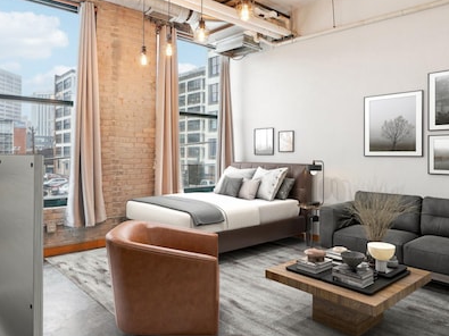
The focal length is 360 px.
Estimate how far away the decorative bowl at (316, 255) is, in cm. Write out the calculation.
Edges: (304, 254), (325, 254)
Actual size: about 16.5 cm
Apparent size = 325 - 304 = 21 px
Depth = focal length * actual size / apparent size = 360 * 16.5 / 21 = 282.9 cm
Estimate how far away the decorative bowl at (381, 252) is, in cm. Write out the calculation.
Edges: (366, 250), (395, 252)
Actual size: about 21.1 cm
Apparent size = sqrt((395 - 366)^2 + (252 - 250)^2) = 29 px
Depth = focal length * actual size / apparent size = 360 * 21.1 / 29 = 261.9 cm
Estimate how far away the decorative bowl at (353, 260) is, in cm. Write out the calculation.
Edges: (341, 257), (365, 257)
Actual size: about 16.7 cm
Apparent size = 365 - 341 = 24 px
Depth = focal length * actual size / apparent size = 360 * 16.7 / 24 = 250.5 cm
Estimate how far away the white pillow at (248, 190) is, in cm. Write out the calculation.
Edges: (238, 197), (259, 179)
Actual size: about 39.8 cm
Apparent size = sqrt((259 - 238)^2 + (197 - 179)^2) = 28 px
Depth = focal length * actual size / apparent size = 360 * 39.8 / 28 = 511.7 cm
